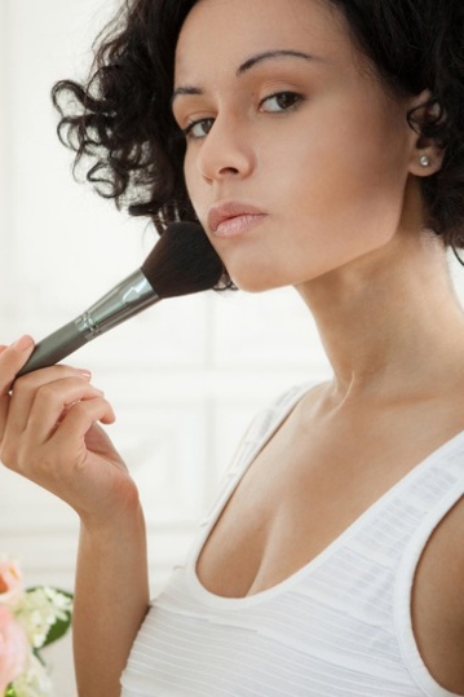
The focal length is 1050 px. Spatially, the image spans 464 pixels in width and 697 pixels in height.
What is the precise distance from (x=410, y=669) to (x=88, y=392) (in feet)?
0.96

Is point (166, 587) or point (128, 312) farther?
point (166, 587)

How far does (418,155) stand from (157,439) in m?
1.49

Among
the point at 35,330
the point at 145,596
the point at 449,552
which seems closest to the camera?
the point at 449,552

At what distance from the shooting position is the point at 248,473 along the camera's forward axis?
93cm

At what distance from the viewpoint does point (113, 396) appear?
2.15 m

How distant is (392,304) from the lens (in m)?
0.78

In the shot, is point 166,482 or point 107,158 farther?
point 166,482

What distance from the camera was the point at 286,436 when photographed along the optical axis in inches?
36.7

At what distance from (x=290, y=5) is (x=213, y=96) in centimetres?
8

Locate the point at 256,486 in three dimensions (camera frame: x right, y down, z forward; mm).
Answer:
(21, 118, 896)

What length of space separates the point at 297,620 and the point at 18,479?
1.48m

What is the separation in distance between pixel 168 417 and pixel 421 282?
4.70 feet

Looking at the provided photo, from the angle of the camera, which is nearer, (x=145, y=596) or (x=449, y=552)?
(x=449, y=552)

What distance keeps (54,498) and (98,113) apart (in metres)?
1.28

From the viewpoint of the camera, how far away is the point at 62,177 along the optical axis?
2.10m

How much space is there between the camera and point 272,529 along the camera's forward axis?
0.81 m

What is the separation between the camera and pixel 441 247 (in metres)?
0.81

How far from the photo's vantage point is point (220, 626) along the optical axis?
760 mm

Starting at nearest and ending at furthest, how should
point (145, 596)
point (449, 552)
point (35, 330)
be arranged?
point (449, 552) < point (145, 596) < point (35, 330)

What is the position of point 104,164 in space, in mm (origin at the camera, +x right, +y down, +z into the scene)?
(-121, -173, 997)

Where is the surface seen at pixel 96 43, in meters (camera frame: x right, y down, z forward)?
(-0.12, -0.28, 0.97)

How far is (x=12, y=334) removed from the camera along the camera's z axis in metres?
2.10
